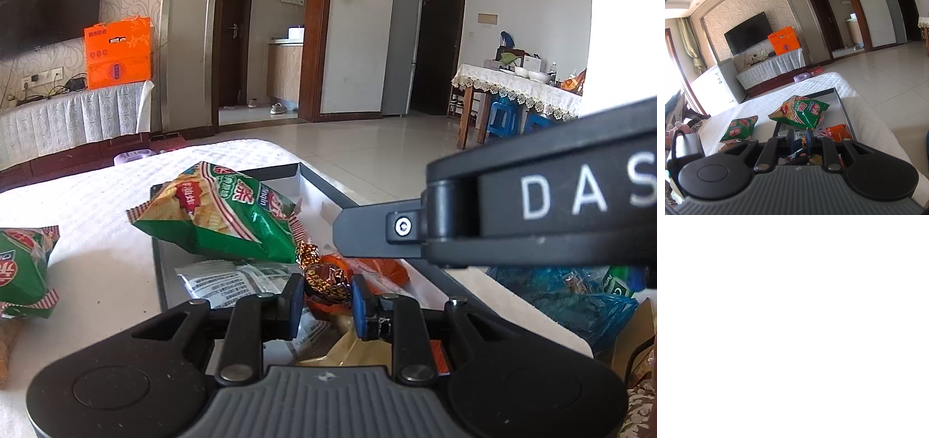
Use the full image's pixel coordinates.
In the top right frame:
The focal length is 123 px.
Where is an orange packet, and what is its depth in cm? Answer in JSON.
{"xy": [840, 132], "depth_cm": 22.0}
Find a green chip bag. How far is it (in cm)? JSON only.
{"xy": [802, 114], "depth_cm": 27.7}
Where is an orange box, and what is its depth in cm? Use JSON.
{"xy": [783, 39], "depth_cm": 170.3}
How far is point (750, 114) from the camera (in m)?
0.51
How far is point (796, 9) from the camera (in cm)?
177.0
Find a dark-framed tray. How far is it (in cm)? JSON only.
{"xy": [833, 110], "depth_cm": 33.0}
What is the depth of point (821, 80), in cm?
53.8
